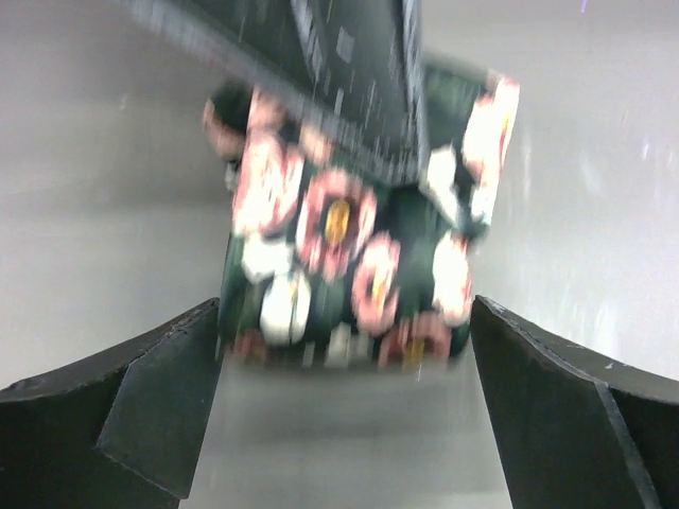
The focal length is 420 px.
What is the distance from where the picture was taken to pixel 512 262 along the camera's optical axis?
5.97 inches

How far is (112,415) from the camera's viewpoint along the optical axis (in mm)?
79

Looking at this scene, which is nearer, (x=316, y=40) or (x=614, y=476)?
(x=614, y=476)

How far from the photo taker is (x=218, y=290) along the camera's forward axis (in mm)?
152

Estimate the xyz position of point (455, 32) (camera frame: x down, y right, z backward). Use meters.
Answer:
(-0.086, 0.043, -0.159)

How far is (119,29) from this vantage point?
16.0 cm

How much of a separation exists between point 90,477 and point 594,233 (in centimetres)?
16.6

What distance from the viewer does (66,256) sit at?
15.4 centimetres

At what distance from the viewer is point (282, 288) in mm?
104

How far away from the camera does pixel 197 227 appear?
0.15 metres

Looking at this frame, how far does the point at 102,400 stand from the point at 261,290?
41 millimetres

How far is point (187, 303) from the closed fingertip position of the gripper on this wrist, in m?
0.06

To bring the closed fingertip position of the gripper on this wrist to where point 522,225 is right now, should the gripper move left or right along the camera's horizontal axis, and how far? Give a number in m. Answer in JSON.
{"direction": "right", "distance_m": 0.065}

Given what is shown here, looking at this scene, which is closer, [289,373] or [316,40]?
[316,40]

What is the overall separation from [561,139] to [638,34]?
0.05 m

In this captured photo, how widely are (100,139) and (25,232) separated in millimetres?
45

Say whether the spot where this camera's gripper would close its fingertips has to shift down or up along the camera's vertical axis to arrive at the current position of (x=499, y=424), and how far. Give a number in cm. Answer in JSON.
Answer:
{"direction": "down", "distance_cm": 3.1}

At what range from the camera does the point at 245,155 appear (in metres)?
0.10

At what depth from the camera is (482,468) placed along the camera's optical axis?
0.15 meters

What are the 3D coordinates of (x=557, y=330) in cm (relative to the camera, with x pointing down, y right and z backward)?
(2.7, 7.7, -15.0)

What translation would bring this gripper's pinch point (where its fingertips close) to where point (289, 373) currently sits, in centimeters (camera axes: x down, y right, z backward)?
(2.4, -2.1, 0.0)

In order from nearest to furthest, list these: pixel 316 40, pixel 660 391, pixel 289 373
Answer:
pixel 660 391, pixel 316 40, pixel 289 373

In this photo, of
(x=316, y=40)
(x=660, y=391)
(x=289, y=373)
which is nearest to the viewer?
(x=660, y=391)

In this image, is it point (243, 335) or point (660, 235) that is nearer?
point (243, 335)

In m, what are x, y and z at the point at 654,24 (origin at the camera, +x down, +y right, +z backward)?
(-0.089, 0.119, -0.158)

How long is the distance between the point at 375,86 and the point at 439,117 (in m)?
0.02

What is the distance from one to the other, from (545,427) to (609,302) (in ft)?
0.26
